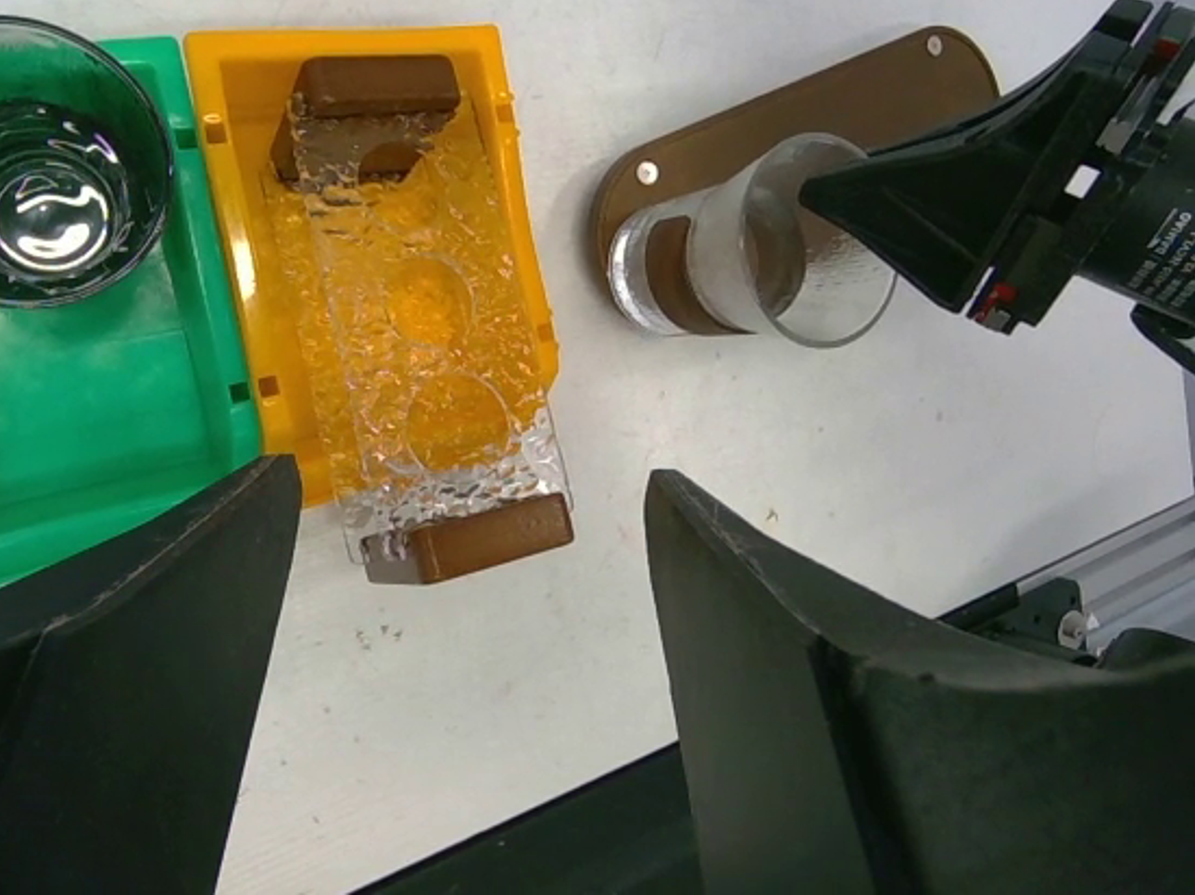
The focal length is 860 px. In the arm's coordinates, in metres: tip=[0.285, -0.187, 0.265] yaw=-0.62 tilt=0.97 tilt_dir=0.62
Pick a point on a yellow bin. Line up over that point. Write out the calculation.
Yellow bin: pixel (235, 203)
Going straight down, the gripper lands at: (286, 434)
Offset right in the picture ≈ -0.019 m
Offset up in the picture ≈ 0.080 m
Picture right, in the arm's axes = (cos(yaw), sin(yaw)) = (cos(-0.62), sin(-0.62)) = (0.814, -0.581)
Picture up, in the arm's axes = (-sin(yaw), cos(yaw)) = (0.581, 0.814)
Move = offset right · picture right + offset up · picture up = -0.019 · (0.814, -0.581) + 0.080 · (0.581, 0.814) = (0.031, 0.076) m
New position = tip + move = (0.285, -0.187) + (0.031, 0.076) = (0.316, -0.111) m
Length of the move = √(0.031² + 0.076²) = 0.082 m
Already lined up (within 0.02 m)? 0.082 ≥ 0.02, so no
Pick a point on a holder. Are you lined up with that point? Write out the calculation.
Holder: pixel (426, 353)
Going straight down, the gripper lands at: (286, 434)
Offset right in the picture ≈ 0.047 m
Offset up in the picture ≈ 0.030 m
Picture right, in the arm's axes = (cos(yaw), sin(yaw)) = (cos(-0.62), sin(-0.62)) = (0.814, -0.581)
Picture up, in the arm's axes = (-sin(yaw), cos(yaw)) = (0.581, 0.814)
Move = offset right · picture right + offset up · picture up = 0.047 · (0.814, -0.581) + 0.030 · (0.581, 0.814) = (0.056, -0.003) m
New position = tip + move = (0.285, -0.187) + (0.056, -0.003) = (0.341, -0.190) m
Length of the move = √(0.056² + (-0.003)²) = 0.056 m
Lined up (within 0.02 m)? 0.056 ≥ 0.02, so no
